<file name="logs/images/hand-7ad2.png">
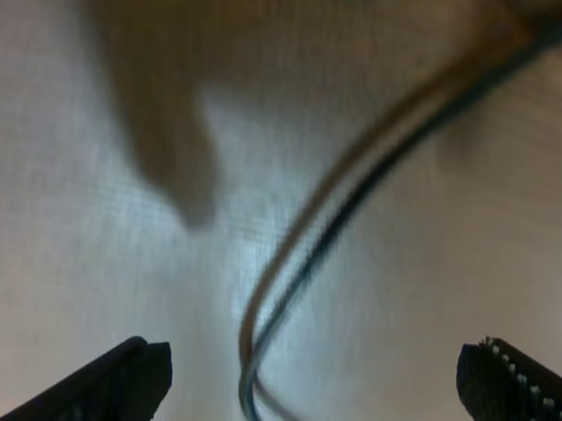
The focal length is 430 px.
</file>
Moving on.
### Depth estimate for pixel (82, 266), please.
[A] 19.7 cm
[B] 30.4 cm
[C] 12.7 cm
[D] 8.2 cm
C

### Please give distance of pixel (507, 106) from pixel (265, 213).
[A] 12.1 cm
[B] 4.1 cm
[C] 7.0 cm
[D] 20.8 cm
C

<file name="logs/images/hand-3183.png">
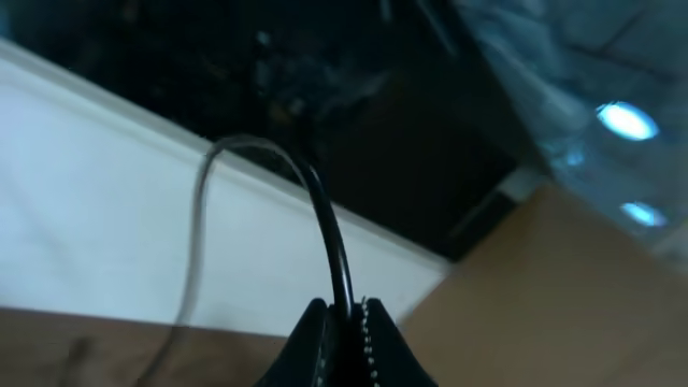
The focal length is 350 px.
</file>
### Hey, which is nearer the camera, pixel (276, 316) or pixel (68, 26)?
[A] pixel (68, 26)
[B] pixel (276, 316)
A

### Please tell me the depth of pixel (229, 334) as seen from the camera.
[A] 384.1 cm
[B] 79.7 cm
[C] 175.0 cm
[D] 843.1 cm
B

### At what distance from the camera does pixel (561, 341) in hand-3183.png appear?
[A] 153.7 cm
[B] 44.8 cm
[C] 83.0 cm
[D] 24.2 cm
C

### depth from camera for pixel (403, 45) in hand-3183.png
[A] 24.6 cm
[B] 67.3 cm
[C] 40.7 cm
B

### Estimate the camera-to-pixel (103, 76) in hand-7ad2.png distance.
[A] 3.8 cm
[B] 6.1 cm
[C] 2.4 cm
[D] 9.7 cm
D

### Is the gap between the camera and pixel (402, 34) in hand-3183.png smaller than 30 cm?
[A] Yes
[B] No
B

